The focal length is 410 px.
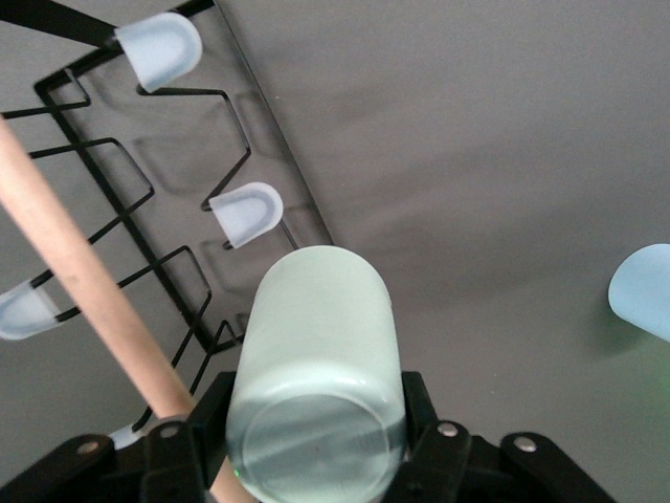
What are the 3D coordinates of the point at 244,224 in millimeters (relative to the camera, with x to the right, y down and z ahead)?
(-35, -11, 154)

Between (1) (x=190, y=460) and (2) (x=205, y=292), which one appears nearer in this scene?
(1) (x=190, y=460)

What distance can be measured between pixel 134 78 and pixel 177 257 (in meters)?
0.13

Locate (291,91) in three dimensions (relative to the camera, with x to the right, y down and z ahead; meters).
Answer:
(-0.032, -0.113, 0.283)

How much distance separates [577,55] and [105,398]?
1.523 feet

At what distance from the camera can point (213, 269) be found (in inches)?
12.59

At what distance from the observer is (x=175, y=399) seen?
0.15 metres

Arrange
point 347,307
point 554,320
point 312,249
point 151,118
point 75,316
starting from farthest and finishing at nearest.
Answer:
1. point 554,320
2. point 75,316
3. point 151,118
4. point 312,249
5. point 347,307

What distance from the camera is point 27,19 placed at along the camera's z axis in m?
0.18

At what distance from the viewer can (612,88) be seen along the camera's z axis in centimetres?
30.1

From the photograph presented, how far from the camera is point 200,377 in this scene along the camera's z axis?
13.45 inches

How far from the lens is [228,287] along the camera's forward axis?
32.6cm

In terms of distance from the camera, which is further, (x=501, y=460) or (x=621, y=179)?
(x=621, y=179)

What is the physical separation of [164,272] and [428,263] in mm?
211

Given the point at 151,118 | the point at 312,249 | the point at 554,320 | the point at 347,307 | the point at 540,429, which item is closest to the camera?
the point at 347,307

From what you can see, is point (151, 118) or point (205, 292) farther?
point (205, 292)

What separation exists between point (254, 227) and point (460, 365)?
0.926 ft

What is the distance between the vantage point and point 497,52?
0.29m

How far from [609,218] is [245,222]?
320 millimetres

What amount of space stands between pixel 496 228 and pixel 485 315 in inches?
3.12

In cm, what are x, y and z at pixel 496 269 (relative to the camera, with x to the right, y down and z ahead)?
(13.5, 1.4, 34.2)

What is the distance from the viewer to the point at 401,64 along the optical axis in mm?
283

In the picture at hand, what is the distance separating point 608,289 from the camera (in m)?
0.36
